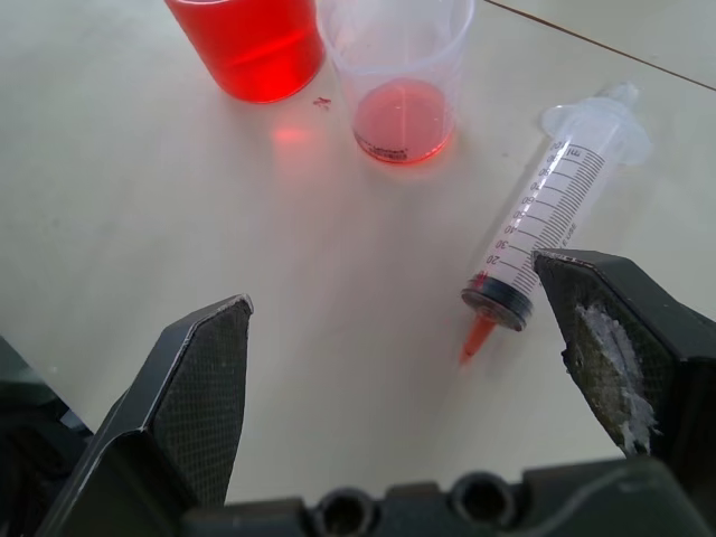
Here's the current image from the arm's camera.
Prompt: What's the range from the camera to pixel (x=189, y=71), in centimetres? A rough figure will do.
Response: Around 31 centimetres.

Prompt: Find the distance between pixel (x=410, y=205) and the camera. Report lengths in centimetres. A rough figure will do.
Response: Around 26 centimetres.

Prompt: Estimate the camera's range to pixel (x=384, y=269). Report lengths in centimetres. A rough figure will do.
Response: Around 24 centimetres.

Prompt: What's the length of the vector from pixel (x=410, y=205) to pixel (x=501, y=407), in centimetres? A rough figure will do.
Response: Around 12 centimetres.

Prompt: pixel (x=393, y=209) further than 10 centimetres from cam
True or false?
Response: True.

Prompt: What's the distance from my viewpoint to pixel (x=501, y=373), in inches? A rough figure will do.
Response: Around 9 inches.

